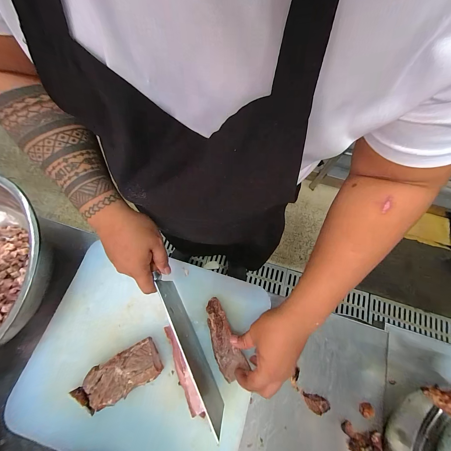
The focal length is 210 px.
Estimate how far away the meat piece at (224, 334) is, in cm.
38.4
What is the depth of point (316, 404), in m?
0.372
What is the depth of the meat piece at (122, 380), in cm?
35.7
